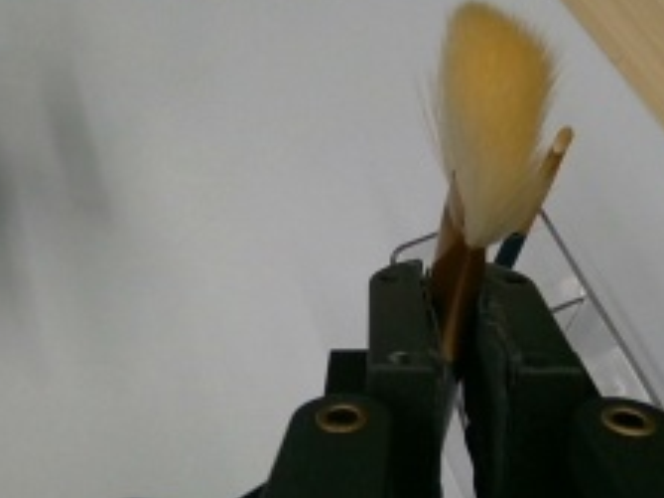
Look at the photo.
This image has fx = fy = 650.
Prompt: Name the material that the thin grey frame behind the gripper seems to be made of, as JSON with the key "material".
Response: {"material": "metal"}

Prompt: At what distance from the camera does the spot seen at column 489, row 132 appear? Reply in plain English.
Response: Somewhere near 8.0cm.

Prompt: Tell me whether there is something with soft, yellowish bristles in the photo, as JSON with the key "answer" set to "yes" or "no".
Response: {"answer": "yes"}

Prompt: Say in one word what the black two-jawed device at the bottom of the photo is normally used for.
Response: Gripping

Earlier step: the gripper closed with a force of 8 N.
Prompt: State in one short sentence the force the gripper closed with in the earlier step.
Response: The gripper closed with a force of 8 N.

